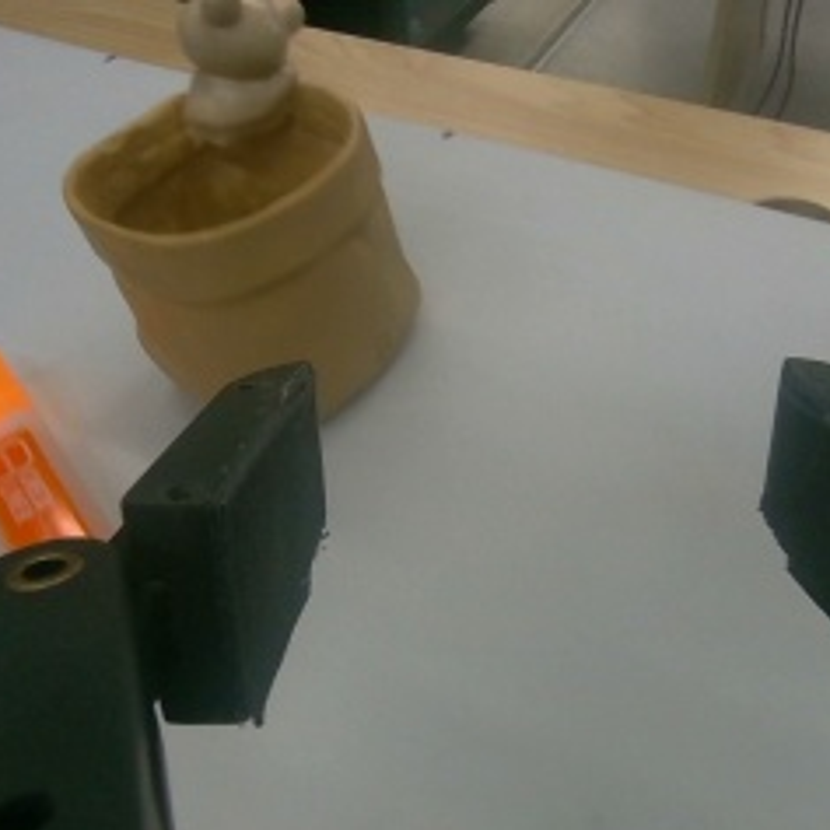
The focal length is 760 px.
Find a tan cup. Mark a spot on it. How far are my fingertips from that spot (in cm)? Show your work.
Where the fingertips would meet: at (552, 464), depth ≈ 11.2 cm
Tan cup: at (243, 239), depth ≈ 18.2 cm
Forward = object depth - fingertip depth = 18.2 - 11.2 = 7.0 cm
Right of the fingertips ≈ -6.8 cm
Down from the fingertips ≈ -5.0 cm
Straight-line distance = √(forward² + right² + down²) = √(7.0² + (-6.8)² + (-5.0)²) = 11.0 cm
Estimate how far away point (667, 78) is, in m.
1.685
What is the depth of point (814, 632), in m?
0.190
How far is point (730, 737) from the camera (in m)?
0.175
